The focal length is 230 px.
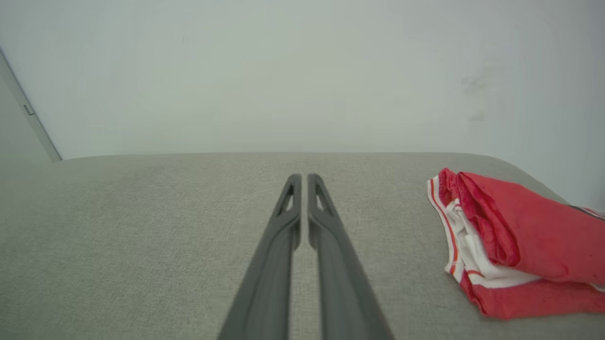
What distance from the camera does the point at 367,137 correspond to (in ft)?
2.13

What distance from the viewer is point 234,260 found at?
245 mm

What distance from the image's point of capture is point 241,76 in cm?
61.7

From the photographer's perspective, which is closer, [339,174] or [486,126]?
[339,174]

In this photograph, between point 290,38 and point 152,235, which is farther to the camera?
point 290,38

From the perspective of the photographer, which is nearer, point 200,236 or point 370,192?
point 200,236

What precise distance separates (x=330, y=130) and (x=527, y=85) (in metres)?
0.49

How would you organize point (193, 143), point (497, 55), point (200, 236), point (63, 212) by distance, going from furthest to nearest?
point (193, 143), point (497, 55), point (63, 212), point (200, 236)

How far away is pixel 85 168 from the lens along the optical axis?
506 millimetres

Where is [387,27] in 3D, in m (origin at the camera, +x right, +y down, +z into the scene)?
(0.198, -0.321, 0.525)

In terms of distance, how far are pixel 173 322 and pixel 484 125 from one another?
75.1 centimetres

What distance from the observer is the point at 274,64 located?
1.944ft

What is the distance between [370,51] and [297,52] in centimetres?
17.9

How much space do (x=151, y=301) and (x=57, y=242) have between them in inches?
7.50

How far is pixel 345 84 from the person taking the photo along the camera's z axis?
1.944 ft

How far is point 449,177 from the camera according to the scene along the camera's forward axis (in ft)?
0.98

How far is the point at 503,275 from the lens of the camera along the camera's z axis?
7.91 inches

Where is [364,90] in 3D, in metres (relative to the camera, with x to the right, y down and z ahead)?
(0.163, -0.197, 0.594)

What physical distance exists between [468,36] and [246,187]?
590 millimetres

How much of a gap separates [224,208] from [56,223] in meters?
0.25

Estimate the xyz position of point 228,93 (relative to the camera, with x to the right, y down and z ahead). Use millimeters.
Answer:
(-203, -205, 643)

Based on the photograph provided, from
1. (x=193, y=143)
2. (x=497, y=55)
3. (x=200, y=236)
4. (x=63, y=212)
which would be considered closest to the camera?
(x=200, y=236)

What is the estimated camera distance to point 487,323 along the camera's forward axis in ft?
0.60
